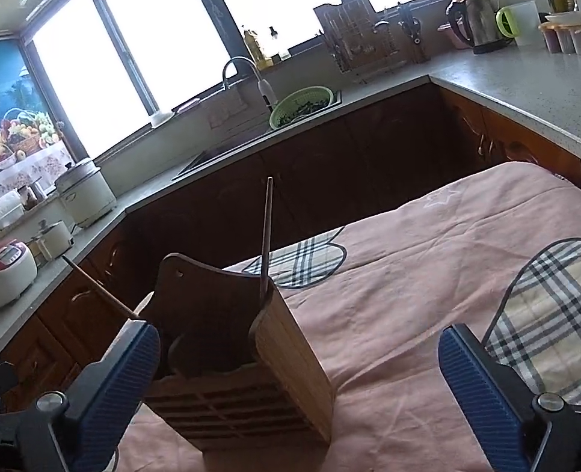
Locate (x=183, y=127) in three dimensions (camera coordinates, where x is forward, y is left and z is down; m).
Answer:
(1.988, 0.615, -0.616)

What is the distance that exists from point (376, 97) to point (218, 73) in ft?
3.689

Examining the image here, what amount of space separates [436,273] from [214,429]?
11.45 inches

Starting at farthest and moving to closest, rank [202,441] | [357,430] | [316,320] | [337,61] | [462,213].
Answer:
[337,61] > [462,213] > [316,320] > [202,441] > [357,430]

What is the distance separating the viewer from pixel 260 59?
1751mm

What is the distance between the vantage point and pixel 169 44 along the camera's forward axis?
1931 mm

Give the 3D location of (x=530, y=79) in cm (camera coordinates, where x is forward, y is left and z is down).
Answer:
(67.7, -56.4, -36.1)

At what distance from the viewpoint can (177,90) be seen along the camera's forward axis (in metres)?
2.072

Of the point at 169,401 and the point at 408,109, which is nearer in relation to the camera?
the point at 169,401

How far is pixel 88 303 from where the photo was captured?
1252mm

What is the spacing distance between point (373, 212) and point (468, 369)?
146.6 centimetres

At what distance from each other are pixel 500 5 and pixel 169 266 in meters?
1.823

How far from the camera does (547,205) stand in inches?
15.37

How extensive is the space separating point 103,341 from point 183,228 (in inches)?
24.50

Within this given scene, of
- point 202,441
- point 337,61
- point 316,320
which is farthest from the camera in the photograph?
point 337,61

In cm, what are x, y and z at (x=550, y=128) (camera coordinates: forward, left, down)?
(46.0, -41.0, -16.5)

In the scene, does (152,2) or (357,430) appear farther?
(152,2)

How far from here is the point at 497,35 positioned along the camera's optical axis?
1.114 m

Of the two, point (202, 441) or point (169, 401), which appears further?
point (202, 441)

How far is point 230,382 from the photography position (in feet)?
0.839

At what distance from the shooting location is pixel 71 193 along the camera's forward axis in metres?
1.620

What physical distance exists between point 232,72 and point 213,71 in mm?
140

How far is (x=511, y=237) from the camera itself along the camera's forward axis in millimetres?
384
